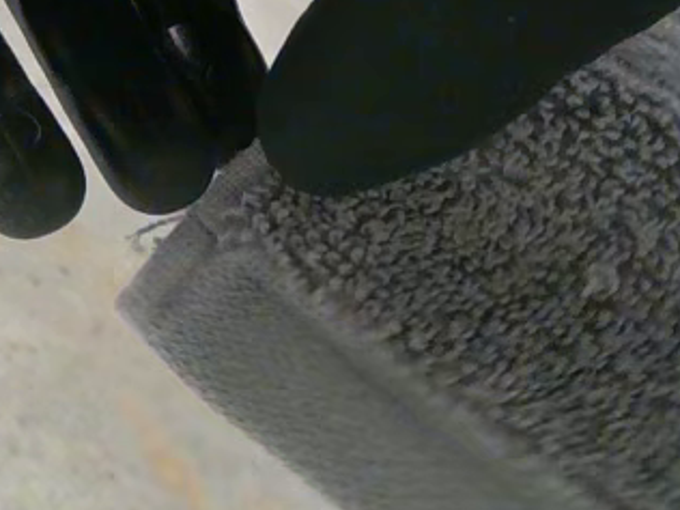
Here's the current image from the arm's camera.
> Depth to pixel (110, 493), please.
Approximately 556 millimetres.
> depth from camera for pixel (5, 366)
Around 607 millimetres.
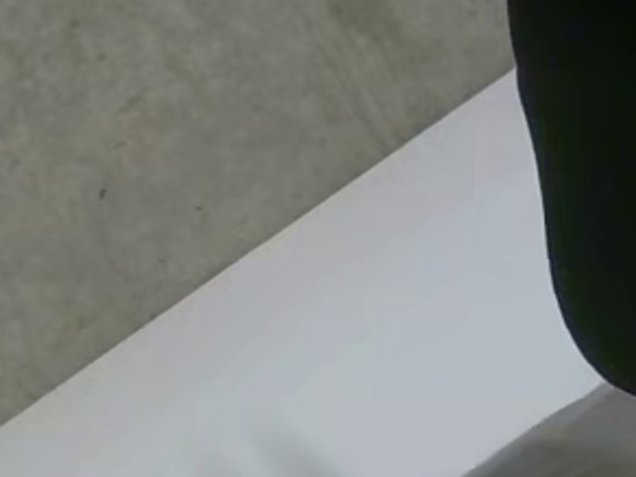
> Depth to pixel (42, 103), please.
Approximately 582 millimetres.
> depth from camera for pixel (33, 214)
Around 591 millimetres.
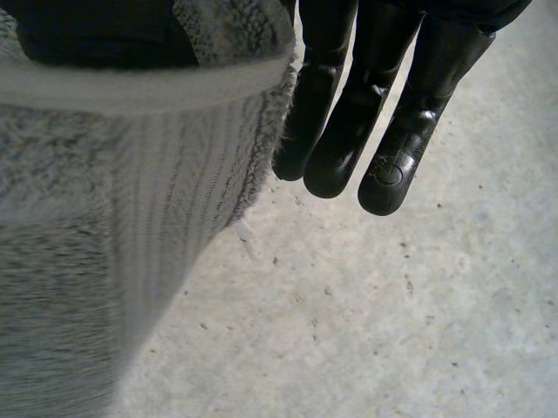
> Depth to pixel (275, 189), please.
Approximately 598 millimetres.
> depth from camera for pixel (293, 381)
Around 546 millimetres.
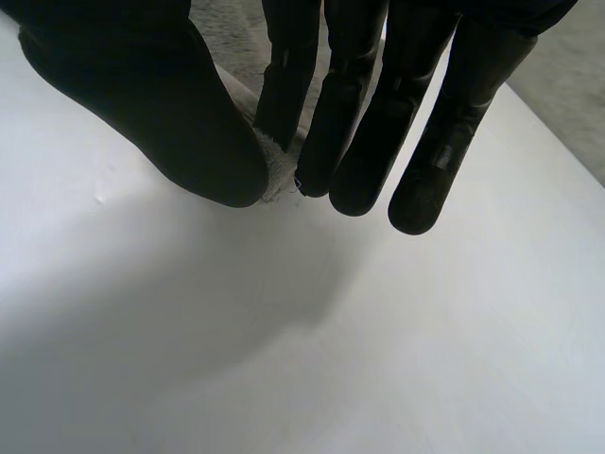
> Depth to pixel (489, 121), please.
Approximately 437 millimetres.
> depth from camera for pixel (538, 184)
Around 411 millimetres.
